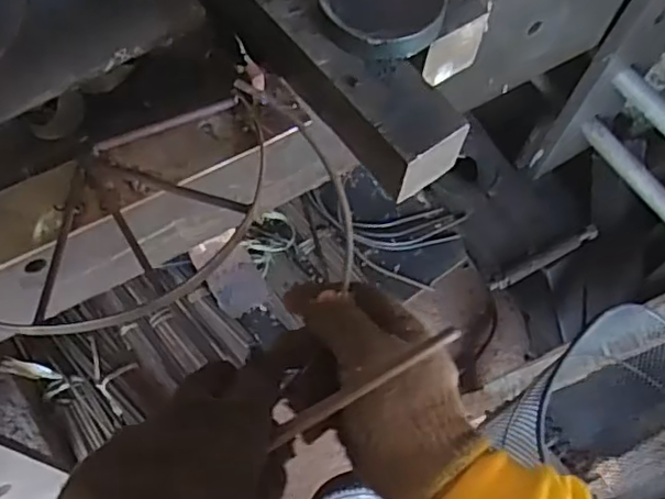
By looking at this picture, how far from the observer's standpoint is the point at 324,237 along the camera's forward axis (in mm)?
1024

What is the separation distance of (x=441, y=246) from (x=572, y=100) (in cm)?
32.4

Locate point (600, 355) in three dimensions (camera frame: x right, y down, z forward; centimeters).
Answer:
(42.3, 16.9, 107.4)

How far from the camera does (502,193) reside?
1.089 metres

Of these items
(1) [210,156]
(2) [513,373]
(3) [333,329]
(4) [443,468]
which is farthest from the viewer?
(2) [513,373]

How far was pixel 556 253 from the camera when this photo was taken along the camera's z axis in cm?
105.1

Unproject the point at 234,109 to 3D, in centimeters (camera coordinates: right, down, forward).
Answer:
(-6.6, -9.2, 44.8)

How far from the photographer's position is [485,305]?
1407 mm

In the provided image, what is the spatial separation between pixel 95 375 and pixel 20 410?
10.1cm

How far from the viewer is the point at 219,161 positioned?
17.14 inches

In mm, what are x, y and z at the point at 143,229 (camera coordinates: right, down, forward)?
(-156, -16, 547)

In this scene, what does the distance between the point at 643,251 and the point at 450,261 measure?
35.8cm

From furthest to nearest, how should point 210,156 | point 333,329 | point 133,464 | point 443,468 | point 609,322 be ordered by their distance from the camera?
1. point 609,322
2. point 210,156
3. point 333,329
4. point 443,468
5. point 133,464

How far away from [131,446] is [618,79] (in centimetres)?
70.0

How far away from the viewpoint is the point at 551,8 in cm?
61.8

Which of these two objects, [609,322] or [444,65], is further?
[609,322]

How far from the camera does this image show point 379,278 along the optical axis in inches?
40.67

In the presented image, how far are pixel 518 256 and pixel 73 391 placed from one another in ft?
2.285

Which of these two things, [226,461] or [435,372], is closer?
[226,461]

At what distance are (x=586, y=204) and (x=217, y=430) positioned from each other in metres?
1.069

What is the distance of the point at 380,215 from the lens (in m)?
1.063

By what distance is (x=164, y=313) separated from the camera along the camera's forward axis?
95.1 centimetres
